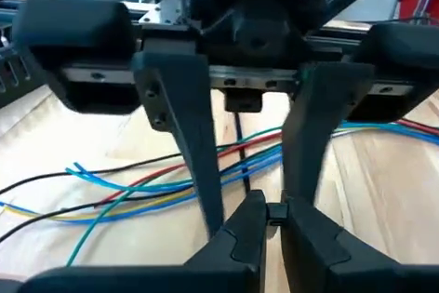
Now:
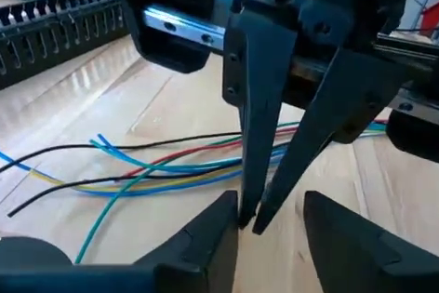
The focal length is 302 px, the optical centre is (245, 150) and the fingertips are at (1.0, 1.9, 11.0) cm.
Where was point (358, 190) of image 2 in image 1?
[339, 190]
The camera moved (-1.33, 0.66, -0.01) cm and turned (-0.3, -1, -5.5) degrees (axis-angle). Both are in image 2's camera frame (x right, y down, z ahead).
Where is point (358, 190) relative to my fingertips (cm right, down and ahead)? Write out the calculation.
In image 1: (339, 190)
Lens distortion: small
With the camera's turn undone = (339, 190) rotated by (0.3, 1, 5.5) degrees = (341, 198)
Shift in x = 341 - 358 = -17 px
Pixels from centre = 341 - 245 = 96 px
Depth = (focal length × move right - pixels from centre × move ahead) / shift = (302 × (-1.33) - 96 × (-0.01)) / (-17) = (-401.66 - (-0.96)) / (-17) = -400.7 / (-17) = 23.6 cm
Right of the camera = (x - centre x) × depth / focal length = (358 - 245) × 23.6 / 302 = 8.8 cm
Down from the camera = (y - centre y) × depth / focal length = (190 - 150) × 23.6 / 302 = 3.1 cm
Offset = (right, down, depth) - fingertips = (8.8, 3.1, 23.6) - (1.0, 1.9, 11.0) = (7.8, 1.2, 12.6) cm
Between the fingers? no
